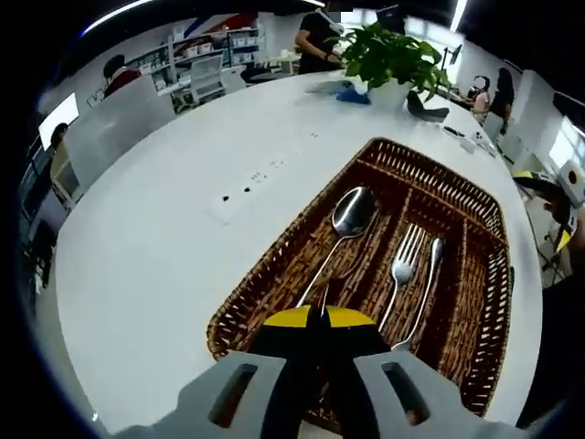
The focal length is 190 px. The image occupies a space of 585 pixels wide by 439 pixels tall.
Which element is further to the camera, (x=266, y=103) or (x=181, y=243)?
(x=266, y=103)

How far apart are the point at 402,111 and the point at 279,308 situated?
72.4cm

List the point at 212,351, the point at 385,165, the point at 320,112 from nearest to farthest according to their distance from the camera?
the point at 212,351, the point at 385,165, the point at 320,112

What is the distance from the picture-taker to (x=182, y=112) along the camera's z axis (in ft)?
6.361

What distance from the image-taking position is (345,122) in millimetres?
432

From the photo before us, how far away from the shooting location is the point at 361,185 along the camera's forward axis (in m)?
0.249

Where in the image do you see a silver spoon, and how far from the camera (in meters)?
(352, 213), 0.211 meters

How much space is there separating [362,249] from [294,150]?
8.75 inches

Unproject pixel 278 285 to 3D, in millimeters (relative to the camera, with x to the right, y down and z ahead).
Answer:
(-30, 57, 175)

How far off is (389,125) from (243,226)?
0.459m

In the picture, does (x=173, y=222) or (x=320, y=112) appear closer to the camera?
(x=173, y=222)

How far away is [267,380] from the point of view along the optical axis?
4.8 cm

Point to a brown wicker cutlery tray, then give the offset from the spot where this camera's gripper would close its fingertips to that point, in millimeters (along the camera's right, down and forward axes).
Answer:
(475, 206), offset (286, -83, 115)

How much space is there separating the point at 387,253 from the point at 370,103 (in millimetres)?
588

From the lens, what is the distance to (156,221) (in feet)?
0.738

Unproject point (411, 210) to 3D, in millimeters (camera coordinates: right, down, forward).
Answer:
(133, -19, 228)

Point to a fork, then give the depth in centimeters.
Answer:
[407,255], 19.8 centimeters

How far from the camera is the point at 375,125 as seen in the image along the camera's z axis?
43.1 centimetres

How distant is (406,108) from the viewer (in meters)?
0.587

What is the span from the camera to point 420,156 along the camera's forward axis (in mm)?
257
